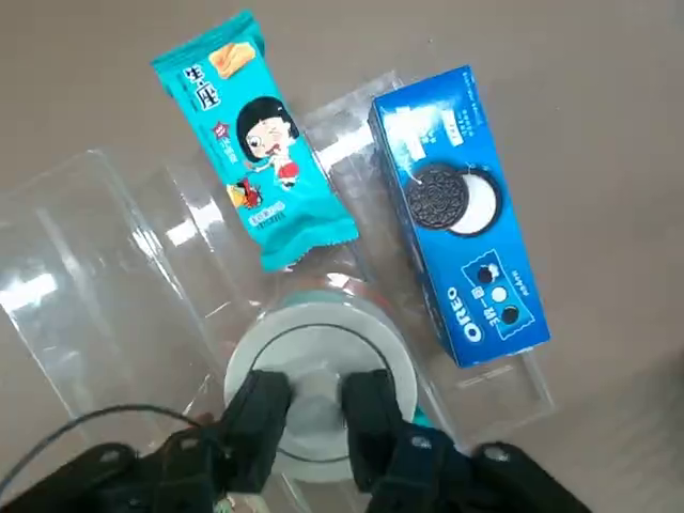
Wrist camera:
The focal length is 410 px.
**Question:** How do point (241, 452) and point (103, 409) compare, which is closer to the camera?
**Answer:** point (241, 452)

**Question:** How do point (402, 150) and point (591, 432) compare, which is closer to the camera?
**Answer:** point (402, 150)

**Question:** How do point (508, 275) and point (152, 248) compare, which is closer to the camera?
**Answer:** point (508, 275)

